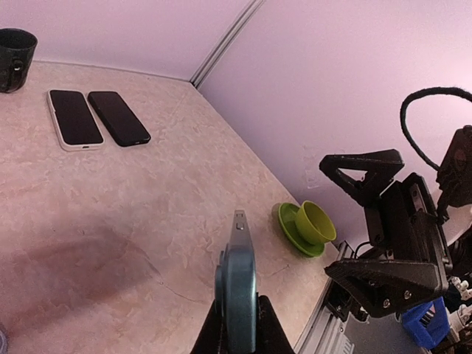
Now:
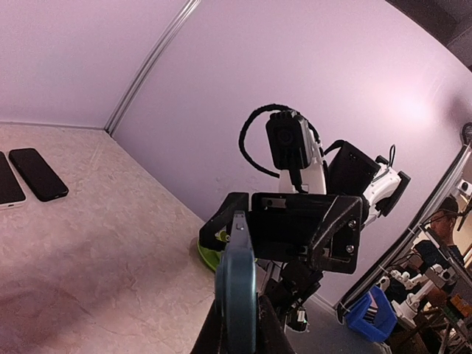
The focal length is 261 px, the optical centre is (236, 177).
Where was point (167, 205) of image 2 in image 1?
[250, 166]
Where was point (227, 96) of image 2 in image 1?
[324, 61]
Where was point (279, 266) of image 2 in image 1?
[352, 249]
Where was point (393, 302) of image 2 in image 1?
[445, 309]
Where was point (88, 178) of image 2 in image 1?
[171, 127]
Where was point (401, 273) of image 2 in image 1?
[461, 281]
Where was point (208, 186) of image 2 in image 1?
[294, 153]
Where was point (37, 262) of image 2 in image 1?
[107, 210]
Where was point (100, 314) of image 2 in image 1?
[169, 274]
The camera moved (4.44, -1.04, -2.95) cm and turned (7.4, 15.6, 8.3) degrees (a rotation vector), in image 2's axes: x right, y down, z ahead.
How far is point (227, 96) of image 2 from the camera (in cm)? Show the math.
Match in image 1: (324, 61)
Lens distortion: too large to triangulate
Depth by eye ≈ 78.4 cm
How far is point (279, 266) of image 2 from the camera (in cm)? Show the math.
Match in image 1: (352, 249)
Lens distortion: too large to triangulate
Depth by eye ≈ 79.4 cm
